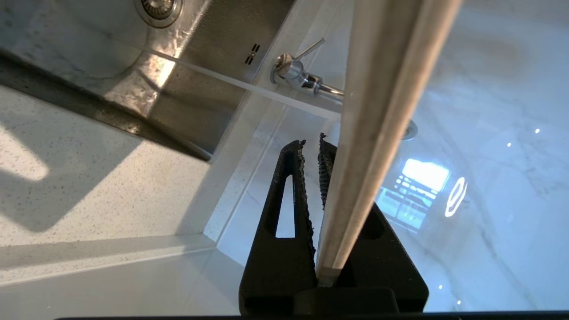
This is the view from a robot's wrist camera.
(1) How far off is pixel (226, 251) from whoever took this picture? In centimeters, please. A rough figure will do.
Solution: 65
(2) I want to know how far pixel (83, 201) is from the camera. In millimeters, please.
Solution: 358
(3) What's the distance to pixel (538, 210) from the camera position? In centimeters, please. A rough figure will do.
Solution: 51
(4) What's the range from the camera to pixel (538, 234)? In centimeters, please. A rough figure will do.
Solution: 51
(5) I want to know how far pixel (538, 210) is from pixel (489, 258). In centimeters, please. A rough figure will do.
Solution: 12
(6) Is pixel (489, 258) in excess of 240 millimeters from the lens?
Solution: Yep
